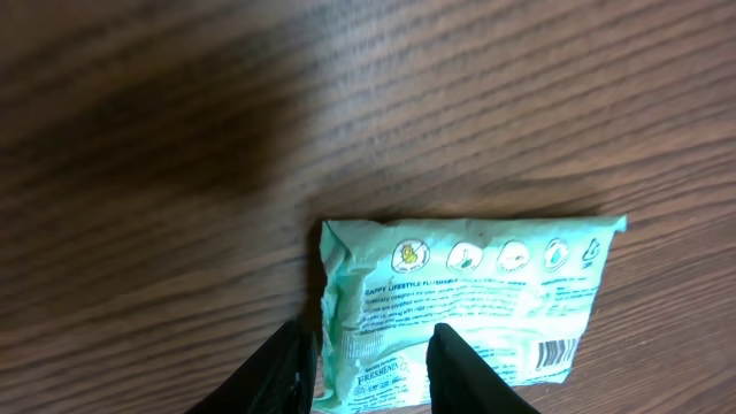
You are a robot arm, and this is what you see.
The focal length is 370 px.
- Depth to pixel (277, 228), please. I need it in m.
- About 0.131m.
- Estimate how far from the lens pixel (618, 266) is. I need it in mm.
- About 177mm.
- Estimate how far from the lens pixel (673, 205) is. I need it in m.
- About 0.171m.
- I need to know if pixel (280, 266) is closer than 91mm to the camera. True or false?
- False.
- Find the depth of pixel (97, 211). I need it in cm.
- About 11.5cm.
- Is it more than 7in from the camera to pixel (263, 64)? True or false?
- False.
